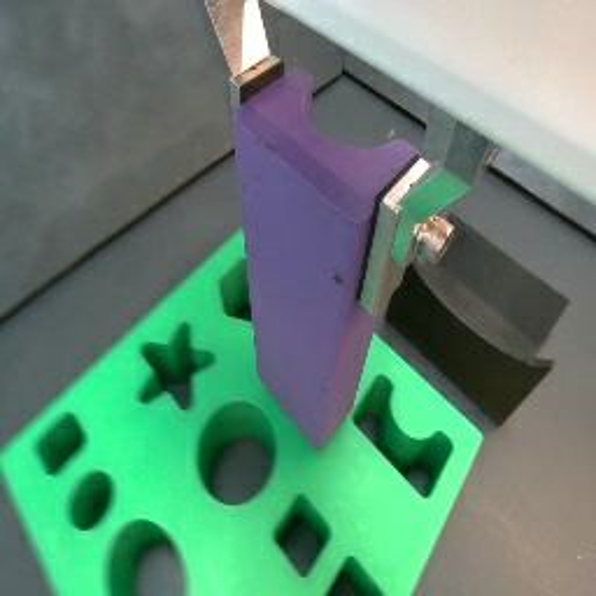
> Of the point at (80, 382) and the point at (543, 408), which is a longer way from the camera? Return JSON.
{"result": "point at (543, 408)"}
> Of the green board at (96, 399) and the dark fixture at (490, 315), which is a longer way from the camera? Return JSON.
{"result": "dark fixture"}
> Of the point at (483, 483) and the point at (366, 84), which is a longer way from the camera? Return JSON.
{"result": "point at (366, 84)"}
> Of the point at (380, 506) and the point at (478, 455), which is a longer way from the camera? Return JSON.
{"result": "point at (478, 455)"}
> Distance of the point at (61, 443) from the lens? Measure in cm. Return JSON.
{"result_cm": 25.8}
> Not the pixel distance, the real one: how far is the dark fixture at (490, 315) from the point at (80, 382)? Measure in cm. Return JSON.
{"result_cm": 35.5}
